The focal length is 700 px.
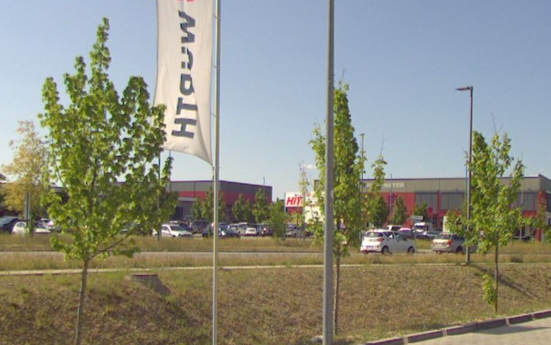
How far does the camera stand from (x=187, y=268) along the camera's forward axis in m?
18.4

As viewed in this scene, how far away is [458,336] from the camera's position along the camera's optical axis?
10.4 meters

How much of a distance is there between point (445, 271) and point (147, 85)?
17613 millimetres

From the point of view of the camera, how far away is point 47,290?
13.7 metres

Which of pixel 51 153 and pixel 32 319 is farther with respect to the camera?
pixel 32 319

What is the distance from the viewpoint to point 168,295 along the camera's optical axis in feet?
50.3

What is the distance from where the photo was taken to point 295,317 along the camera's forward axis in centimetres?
1747

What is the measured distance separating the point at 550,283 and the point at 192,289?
755 inches

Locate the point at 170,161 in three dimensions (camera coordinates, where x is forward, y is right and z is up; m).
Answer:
(11.58, -1.73, 0.17)

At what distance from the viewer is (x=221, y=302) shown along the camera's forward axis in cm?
1641

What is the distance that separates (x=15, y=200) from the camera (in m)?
40.2

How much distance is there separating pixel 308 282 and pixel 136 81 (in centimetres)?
1086

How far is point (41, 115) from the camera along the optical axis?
10.00 meters

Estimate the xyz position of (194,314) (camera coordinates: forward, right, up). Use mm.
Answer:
(15361, -1818, -3029)

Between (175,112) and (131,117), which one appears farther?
(175,112)

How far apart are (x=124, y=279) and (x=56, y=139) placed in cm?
558

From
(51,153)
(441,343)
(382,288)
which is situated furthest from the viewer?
(382,288)

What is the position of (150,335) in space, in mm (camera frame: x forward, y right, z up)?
(13890, -2533, -3156)

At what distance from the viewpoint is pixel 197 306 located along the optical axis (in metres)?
15.7

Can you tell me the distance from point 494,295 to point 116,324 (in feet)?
41.6

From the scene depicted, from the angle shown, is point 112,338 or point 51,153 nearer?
point 51,153

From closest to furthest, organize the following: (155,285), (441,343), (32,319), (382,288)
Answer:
1. (441,343)
2. (32,319)
3. (155,285)
4. (382,288)

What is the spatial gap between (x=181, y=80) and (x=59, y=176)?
3.72 metres
